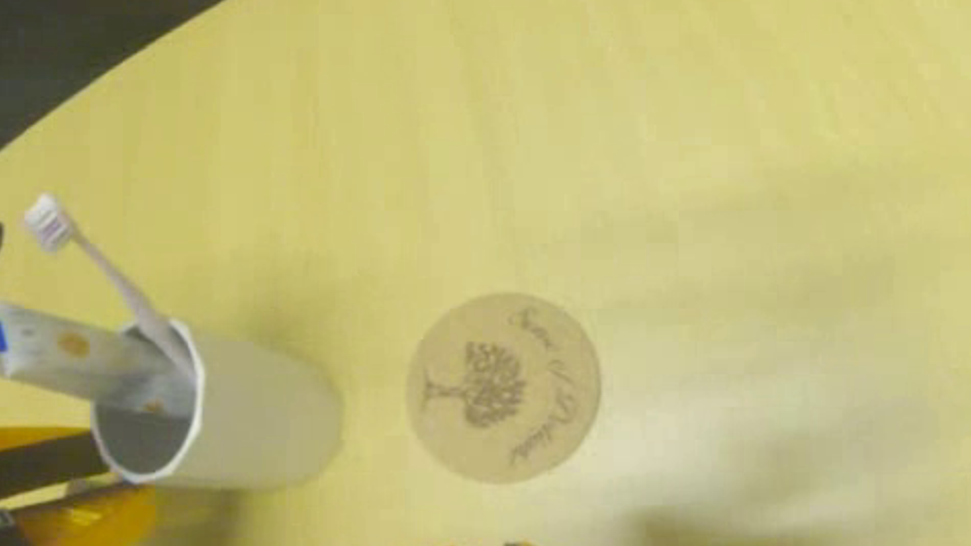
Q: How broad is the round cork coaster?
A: 9.4 centimetres
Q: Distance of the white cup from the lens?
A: 27.7 centimetres
